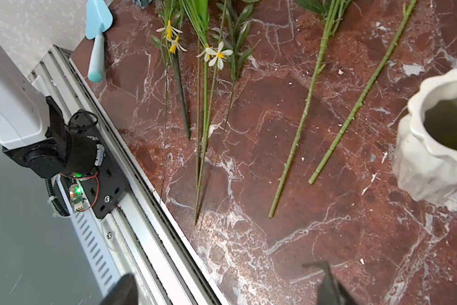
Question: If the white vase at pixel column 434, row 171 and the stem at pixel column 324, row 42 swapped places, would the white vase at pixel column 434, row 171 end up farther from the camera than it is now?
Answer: yes

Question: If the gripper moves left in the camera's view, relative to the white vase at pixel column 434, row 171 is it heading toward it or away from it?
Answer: away from it

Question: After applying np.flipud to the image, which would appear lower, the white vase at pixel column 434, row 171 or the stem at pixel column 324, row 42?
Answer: the stem

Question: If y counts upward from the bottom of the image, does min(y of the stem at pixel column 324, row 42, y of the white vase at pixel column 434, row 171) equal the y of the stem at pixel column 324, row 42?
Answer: no

